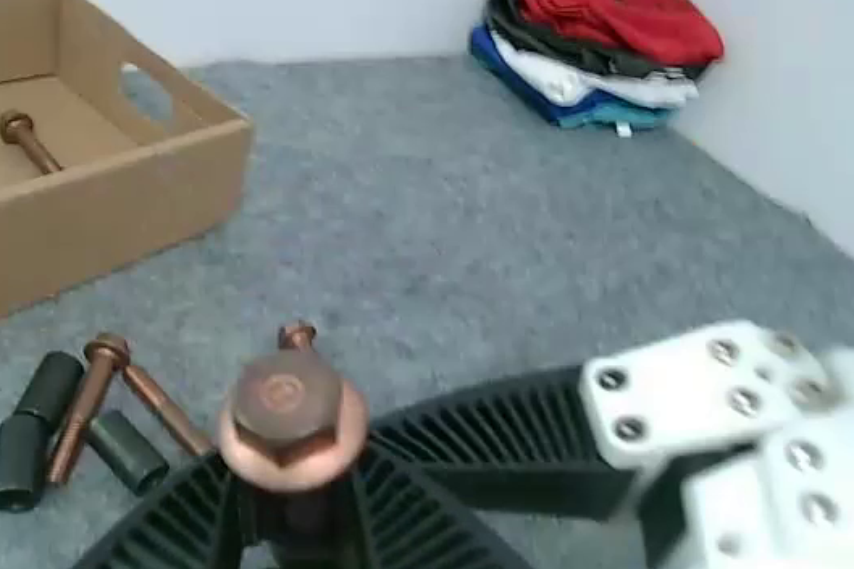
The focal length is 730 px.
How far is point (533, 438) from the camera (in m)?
0.135
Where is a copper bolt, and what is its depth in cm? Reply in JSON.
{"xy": [108, 354], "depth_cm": 32.5}
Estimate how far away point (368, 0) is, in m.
0.617
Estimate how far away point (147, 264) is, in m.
0.390
